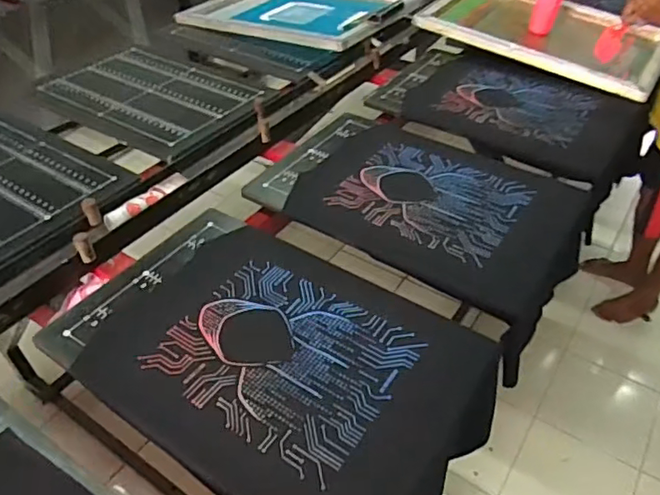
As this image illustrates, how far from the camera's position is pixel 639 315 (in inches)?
83.97

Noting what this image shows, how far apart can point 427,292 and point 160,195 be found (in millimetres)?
561

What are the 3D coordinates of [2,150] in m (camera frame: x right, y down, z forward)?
(-0.766, -0.227, 1.304)

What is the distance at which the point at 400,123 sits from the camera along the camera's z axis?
1.500 meters

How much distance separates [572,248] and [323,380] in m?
0.688

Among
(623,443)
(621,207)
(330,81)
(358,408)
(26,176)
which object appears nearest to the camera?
(358,408)

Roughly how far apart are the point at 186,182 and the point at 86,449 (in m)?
0.983

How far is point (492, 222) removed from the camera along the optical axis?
1.103 m

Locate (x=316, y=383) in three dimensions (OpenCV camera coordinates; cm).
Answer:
(-2.0, 19.6, 80.5)

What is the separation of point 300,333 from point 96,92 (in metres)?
1.041

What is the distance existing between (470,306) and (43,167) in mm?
963

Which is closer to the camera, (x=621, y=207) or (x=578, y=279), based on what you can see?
(x=578, y=279)

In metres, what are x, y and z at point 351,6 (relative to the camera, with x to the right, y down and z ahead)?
(0.083, -0.942, 2.179)

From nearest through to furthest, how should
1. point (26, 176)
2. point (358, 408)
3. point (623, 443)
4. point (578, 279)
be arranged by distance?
point (358, 408)
point (26, 176)
point (623, 443)
point (578, 279)

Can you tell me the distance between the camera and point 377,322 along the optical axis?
35.41 inches

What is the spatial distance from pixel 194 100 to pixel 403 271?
2.683ft

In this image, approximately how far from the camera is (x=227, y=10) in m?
2.065

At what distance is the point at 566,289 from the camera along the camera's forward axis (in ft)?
7.392

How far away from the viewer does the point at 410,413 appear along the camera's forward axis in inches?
30.22

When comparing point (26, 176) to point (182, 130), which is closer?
point (26, 176)

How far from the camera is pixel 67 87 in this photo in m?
1.538

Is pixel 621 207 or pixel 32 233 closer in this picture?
pixel 32 233

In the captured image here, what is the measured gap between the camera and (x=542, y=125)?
4.598ft
